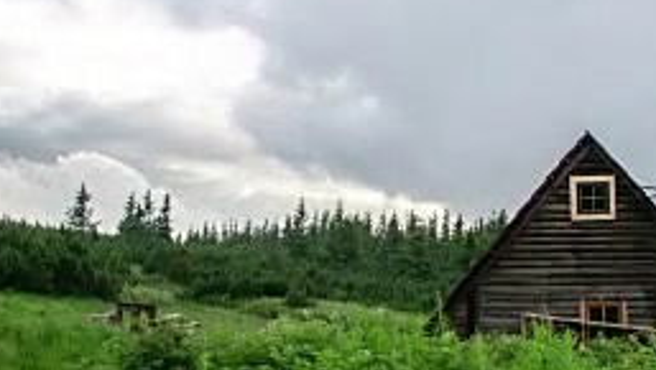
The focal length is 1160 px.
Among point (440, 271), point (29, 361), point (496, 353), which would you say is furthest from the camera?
point (440, 271)

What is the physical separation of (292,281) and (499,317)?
18.6 metres

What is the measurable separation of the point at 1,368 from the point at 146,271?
2954 cm

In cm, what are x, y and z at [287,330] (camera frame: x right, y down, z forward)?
(-36, 131, 1045)

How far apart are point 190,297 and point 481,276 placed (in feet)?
42.9

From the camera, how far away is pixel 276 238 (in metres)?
79.5

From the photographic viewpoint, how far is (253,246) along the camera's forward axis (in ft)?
231

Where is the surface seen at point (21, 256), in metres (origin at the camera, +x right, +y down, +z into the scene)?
(-6.91, 1.64, 26.86)

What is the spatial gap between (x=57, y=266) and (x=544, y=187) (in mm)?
11592

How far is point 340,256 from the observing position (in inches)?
2714

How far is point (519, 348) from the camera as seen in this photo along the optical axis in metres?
9.78

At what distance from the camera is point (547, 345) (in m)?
9.35

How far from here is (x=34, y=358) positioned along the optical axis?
13.2 metres

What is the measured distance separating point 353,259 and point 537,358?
60.0 m

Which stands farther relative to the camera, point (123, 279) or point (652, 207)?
point (123, 279)

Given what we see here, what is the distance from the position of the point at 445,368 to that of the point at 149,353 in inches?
122

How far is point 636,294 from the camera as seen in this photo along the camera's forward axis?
83.5 feet

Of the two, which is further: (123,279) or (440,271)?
(440,271)

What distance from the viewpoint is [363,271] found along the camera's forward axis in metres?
63.3

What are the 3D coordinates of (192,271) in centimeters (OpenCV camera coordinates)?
(-470, 306, 4105)

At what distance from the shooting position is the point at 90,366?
12.2 meters

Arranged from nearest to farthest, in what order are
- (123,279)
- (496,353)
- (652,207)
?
(496,353) < (652,207) < (123,279)

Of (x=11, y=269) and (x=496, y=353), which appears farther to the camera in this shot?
(x=11, y=269)
